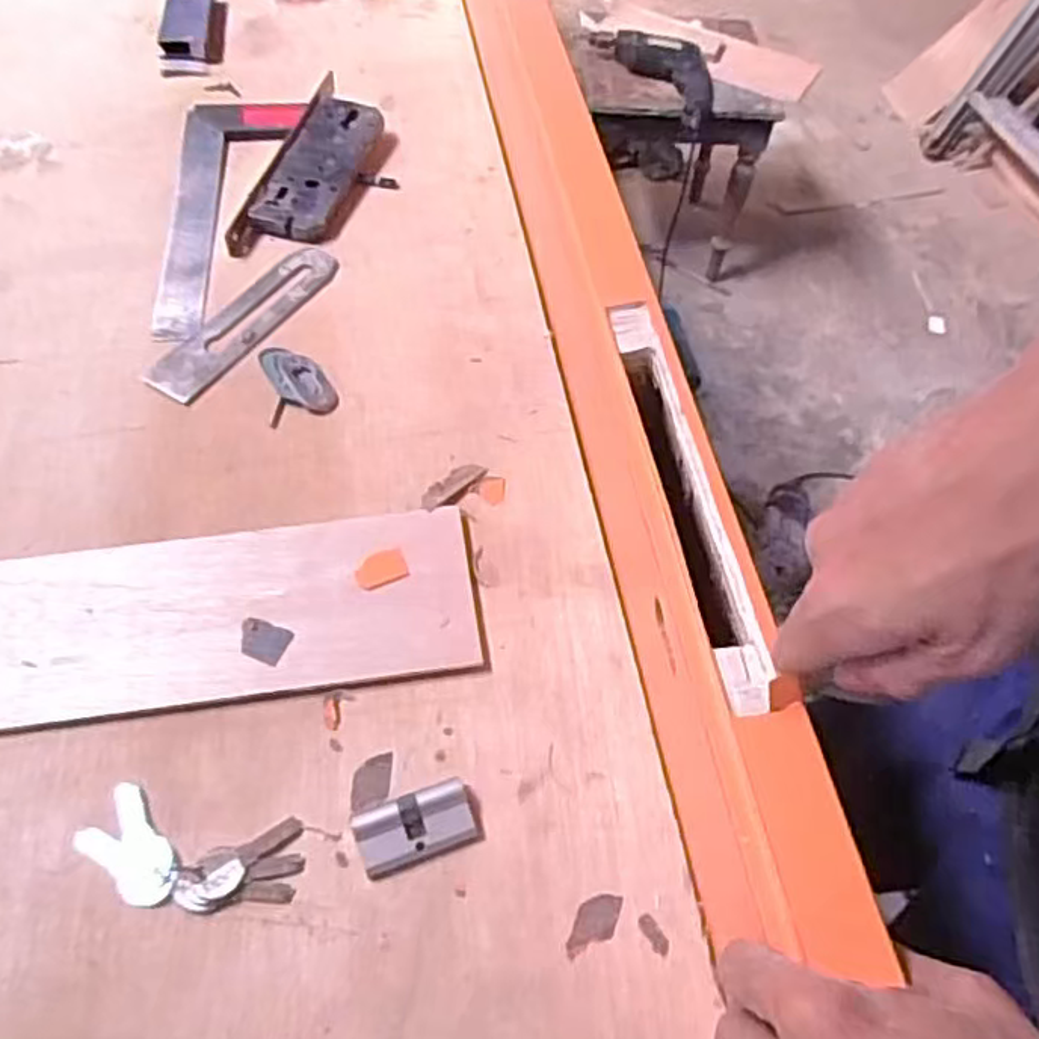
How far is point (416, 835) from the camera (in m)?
0.453
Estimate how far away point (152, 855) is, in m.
0.445
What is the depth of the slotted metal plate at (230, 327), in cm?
68.4
